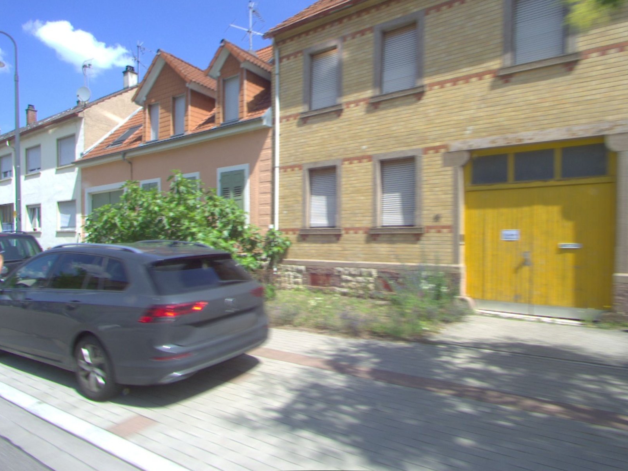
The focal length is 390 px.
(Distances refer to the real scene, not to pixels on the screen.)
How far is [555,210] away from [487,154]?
1682 mm

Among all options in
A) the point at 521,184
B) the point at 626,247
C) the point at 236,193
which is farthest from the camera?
the point at 236,193

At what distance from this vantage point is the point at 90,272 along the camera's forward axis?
13.1 ft

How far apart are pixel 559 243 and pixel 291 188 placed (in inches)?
251

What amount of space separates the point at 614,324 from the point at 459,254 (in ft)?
9.21

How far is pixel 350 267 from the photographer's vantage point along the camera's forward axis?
30.8 feet

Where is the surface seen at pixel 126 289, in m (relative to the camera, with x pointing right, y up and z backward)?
(-1.76, -0.49, -3.65)

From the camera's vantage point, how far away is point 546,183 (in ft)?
23.7

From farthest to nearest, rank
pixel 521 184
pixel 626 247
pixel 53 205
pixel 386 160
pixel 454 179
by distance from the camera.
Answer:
pixel 53 205 → pixel 386 160 → pixel 454 179 → pixel 521 184 → pixel 626 247

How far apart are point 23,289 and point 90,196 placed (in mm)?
14265

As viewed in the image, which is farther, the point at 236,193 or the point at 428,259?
the point at 236,193

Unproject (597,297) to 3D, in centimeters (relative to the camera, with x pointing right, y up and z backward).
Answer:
(508, -107, -675)

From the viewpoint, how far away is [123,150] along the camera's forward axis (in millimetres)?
14664

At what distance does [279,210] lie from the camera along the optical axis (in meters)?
10.8

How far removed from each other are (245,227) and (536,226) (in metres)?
7.48

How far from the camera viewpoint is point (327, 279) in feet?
32.4

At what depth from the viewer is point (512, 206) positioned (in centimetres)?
759

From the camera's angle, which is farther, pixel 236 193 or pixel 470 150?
pixel 236 193

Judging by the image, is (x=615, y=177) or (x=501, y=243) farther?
(x=501, y=243)

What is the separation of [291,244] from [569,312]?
21.3 ft

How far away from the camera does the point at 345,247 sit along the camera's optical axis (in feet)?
31.3

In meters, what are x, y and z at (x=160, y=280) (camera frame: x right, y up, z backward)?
(-1.41, -0.40, -3.58)

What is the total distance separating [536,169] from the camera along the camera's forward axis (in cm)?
737
